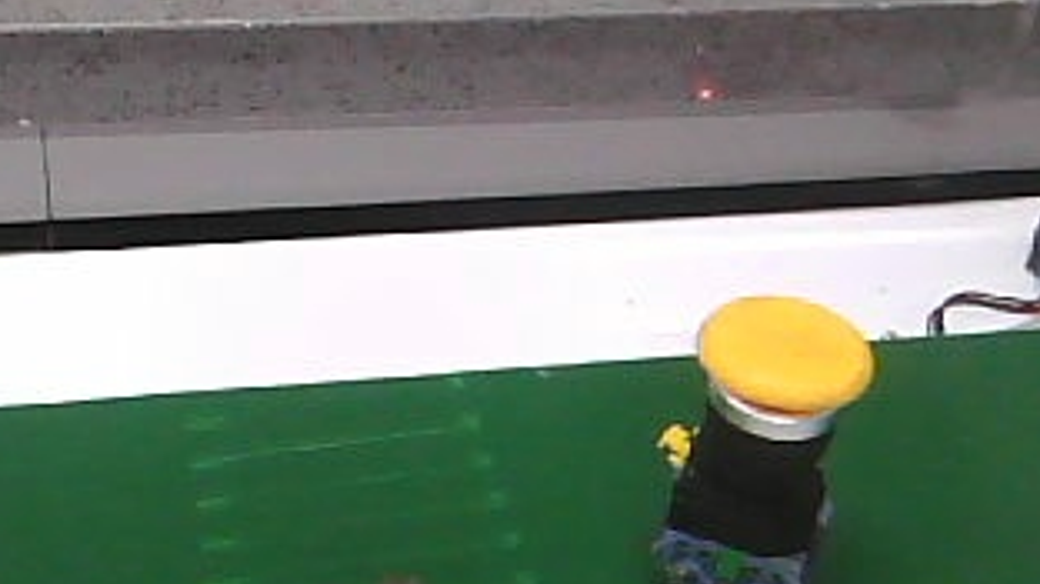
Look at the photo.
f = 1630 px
Planning a pinch grasp on the yellow button at (791, 358): how wide is it?
approximately 3.7 cm

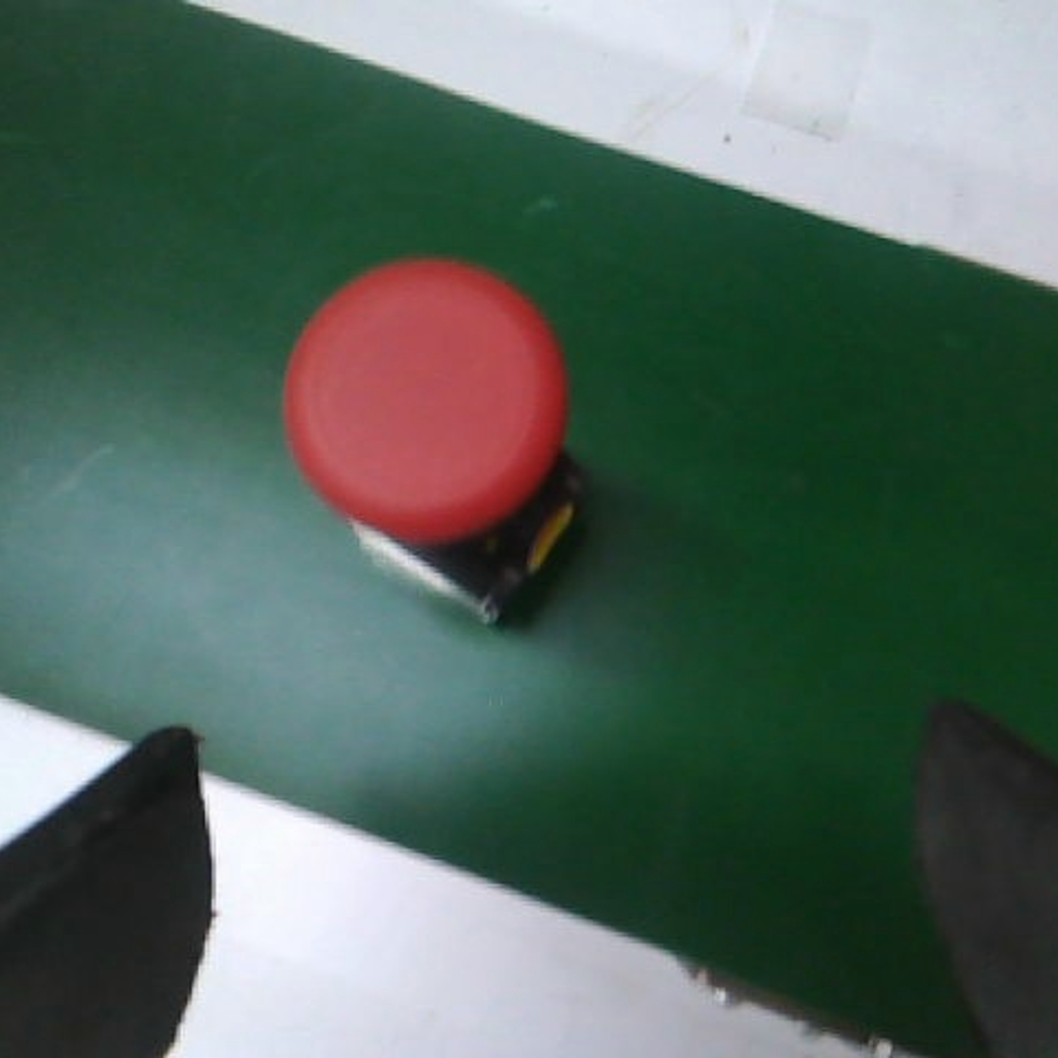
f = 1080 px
Planning a pinch grasp on the red button: how wide is it?
approximately 3.7 cm

